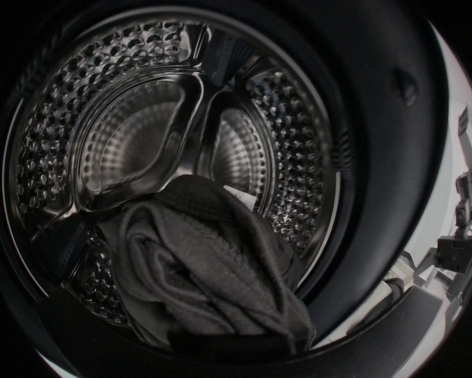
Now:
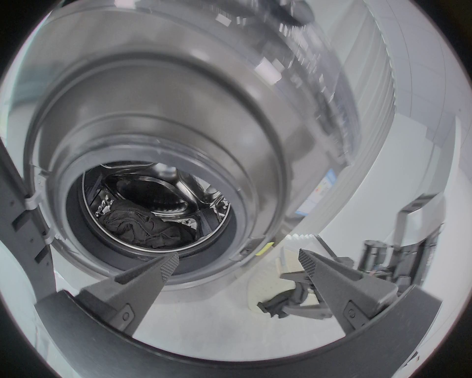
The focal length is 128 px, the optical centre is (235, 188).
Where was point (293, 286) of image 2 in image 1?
[387, 290]
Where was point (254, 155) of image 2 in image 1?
out of view
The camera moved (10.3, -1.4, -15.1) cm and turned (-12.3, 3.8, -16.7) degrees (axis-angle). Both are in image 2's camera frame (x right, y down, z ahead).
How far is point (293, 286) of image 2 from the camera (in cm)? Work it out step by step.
Match in image 1: (387, 290)
Lens distortion: too large to triangulate
Depth by eye ≈ 39.2 cm
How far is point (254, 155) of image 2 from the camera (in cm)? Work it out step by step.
Match in image 1: out of view, so can't triangulate
Depth by eye ≈ 14.3 cm
